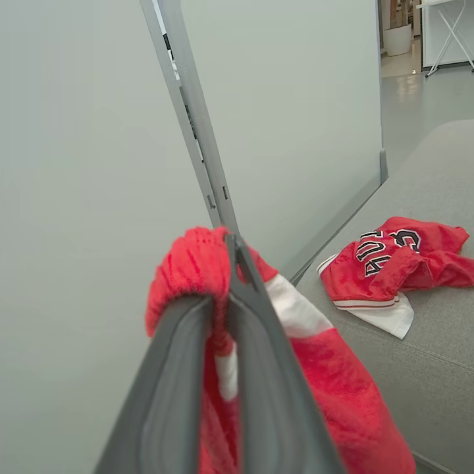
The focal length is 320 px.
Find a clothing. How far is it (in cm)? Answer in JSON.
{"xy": [403, 257], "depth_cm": 47.4}
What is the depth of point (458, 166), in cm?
81.1
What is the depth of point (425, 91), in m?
3.11
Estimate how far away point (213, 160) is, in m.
0.76
